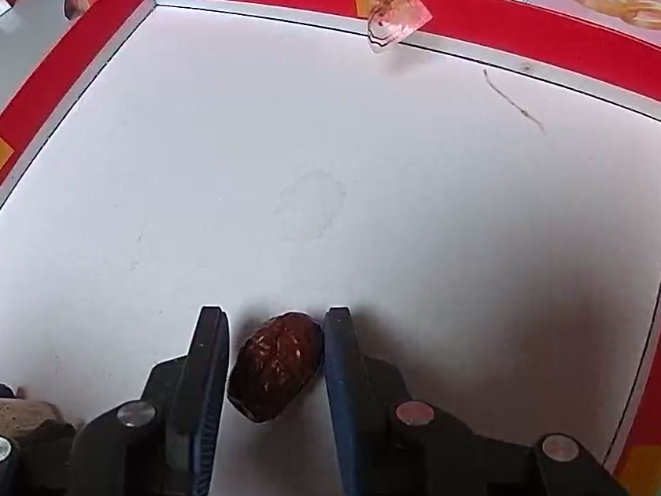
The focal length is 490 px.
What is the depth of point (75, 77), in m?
0.221
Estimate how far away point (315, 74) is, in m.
0.181
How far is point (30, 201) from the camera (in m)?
0.200
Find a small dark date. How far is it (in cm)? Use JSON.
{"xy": [282, 353], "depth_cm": 11.5}
